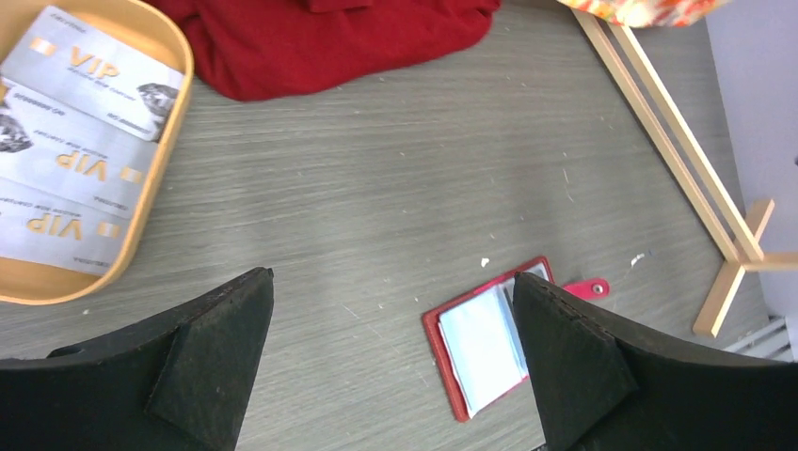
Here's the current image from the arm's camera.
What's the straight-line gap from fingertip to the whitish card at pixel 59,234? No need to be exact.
Approx. 22 cm.
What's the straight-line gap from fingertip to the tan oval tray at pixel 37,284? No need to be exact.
Approx. 23 cm.
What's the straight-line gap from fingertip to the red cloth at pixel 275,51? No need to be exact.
Approx. 22 cm.
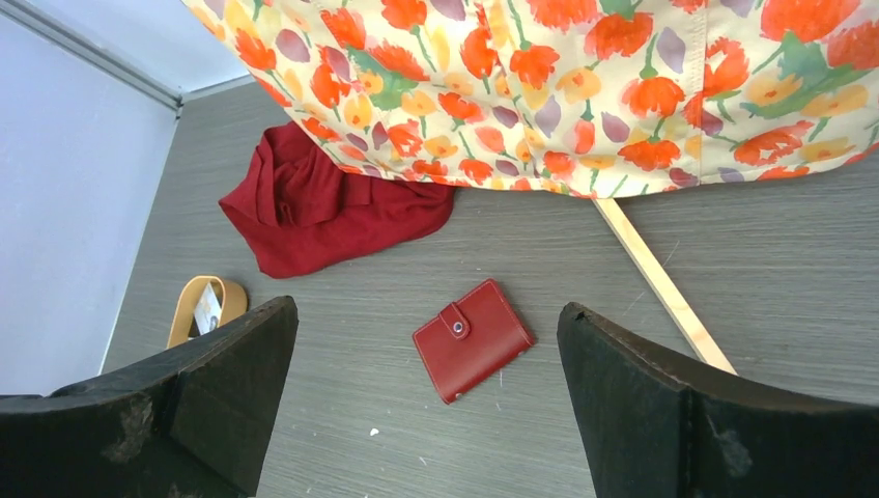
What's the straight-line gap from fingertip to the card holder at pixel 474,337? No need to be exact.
Approx. 29 cm.
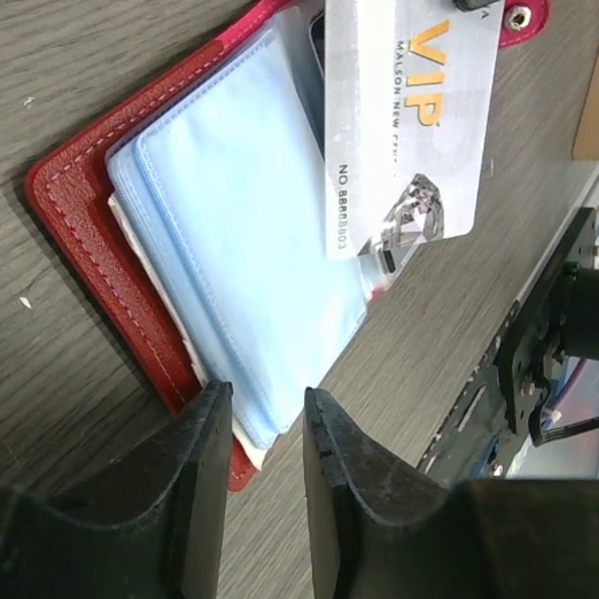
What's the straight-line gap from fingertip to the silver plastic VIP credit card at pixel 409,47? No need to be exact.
Approx. 10 cm.
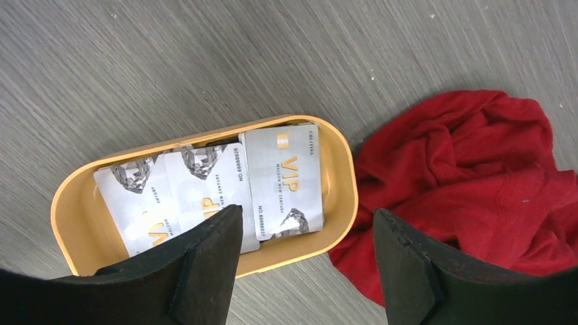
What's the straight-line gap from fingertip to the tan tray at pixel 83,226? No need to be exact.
Approx. 16 cm.
